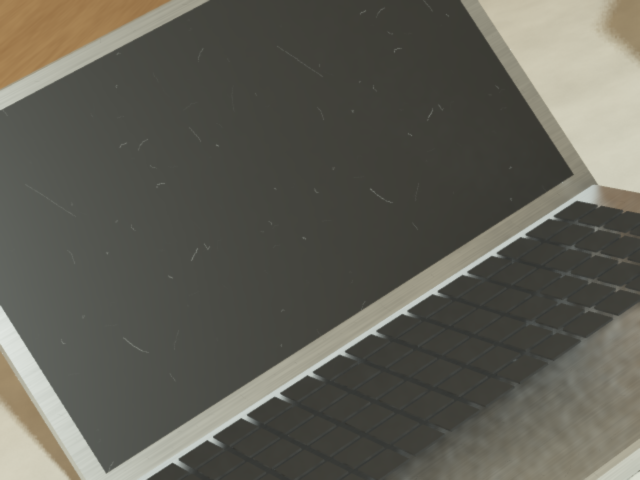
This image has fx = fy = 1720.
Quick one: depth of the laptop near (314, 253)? 81.6 centimetres
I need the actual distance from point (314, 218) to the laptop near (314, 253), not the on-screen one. 1.7 centimetres
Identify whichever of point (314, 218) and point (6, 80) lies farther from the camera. point (6, 80)
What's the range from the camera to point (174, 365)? 78.2 centimetres
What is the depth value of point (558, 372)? 71.3 centimetres
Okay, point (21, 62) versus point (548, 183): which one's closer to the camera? point (548, 183)
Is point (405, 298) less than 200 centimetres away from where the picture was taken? yes
